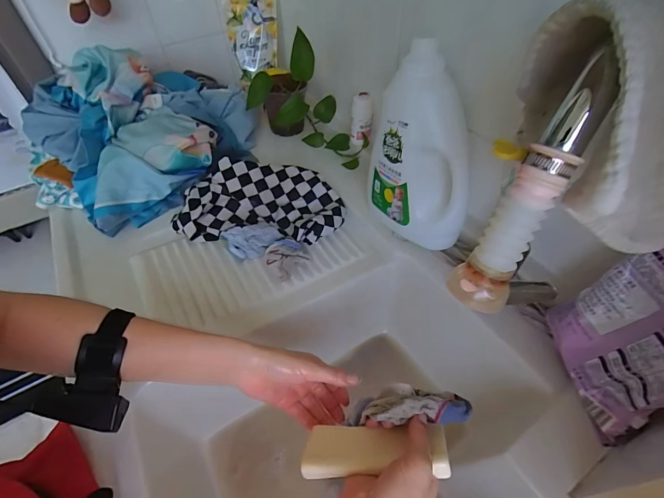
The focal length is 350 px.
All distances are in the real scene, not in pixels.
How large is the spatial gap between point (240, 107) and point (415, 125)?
1.747 feet

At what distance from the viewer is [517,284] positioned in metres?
0.404

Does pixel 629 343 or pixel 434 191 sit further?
pixel 434 191

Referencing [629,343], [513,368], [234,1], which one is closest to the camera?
[629,343]

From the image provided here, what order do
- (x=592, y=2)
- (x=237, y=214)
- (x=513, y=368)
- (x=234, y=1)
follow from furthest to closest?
(x=234, y=1) > (x=237, y=214) > (x=513, y=368) > (x=592, y=2)

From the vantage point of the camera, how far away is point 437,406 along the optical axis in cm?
30.7

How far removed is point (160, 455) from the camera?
0.471 meters

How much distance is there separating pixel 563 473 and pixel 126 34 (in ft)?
3.832

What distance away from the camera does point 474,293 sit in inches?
9.45

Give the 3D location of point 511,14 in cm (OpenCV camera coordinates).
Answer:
(25.7, -33.6, 49.4)

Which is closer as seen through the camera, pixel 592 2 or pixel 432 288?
pixel 592 2

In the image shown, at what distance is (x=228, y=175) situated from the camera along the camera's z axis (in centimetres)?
62.8

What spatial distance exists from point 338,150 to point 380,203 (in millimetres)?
236

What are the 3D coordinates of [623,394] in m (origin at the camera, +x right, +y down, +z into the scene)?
(0.296, 0.147, 0.351)

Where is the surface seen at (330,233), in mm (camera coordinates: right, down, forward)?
(-2, -27, 590)

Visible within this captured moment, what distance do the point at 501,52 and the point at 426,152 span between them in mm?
262

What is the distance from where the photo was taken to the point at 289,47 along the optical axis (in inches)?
39.51

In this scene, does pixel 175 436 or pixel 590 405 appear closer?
pixel 590 405

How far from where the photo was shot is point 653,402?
31.4 centimetres

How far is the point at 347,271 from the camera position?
558mm

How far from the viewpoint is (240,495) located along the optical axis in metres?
0.492

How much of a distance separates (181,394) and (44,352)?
0.231 meters

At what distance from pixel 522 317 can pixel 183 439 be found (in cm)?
50.5
